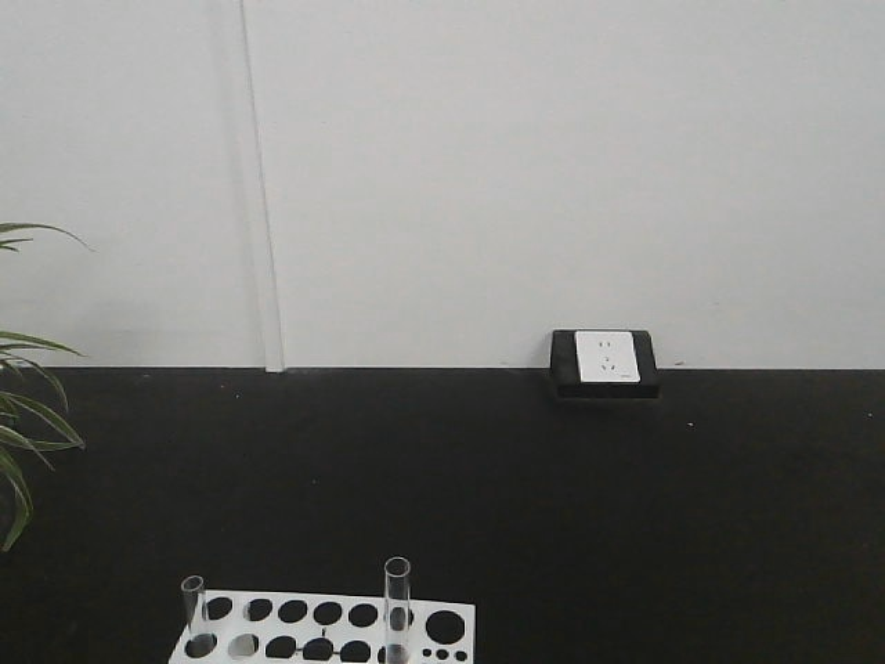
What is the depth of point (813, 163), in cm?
94.1
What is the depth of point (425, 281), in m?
1.02
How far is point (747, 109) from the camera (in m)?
0.92
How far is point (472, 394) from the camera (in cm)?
101.3
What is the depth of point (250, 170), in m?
0.94
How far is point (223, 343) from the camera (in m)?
1.07
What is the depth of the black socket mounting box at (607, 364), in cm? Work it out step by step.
Physical span ≈ 11.2 cm
Endpoints: (607, 328), (607, 400)
Span in pixels = 400 - 328 = 72 px
Focal length ≈ 680 px
Depth = focal length · physical span / span in pixels = 680 · 11.2 / 72 = 105.8 cm
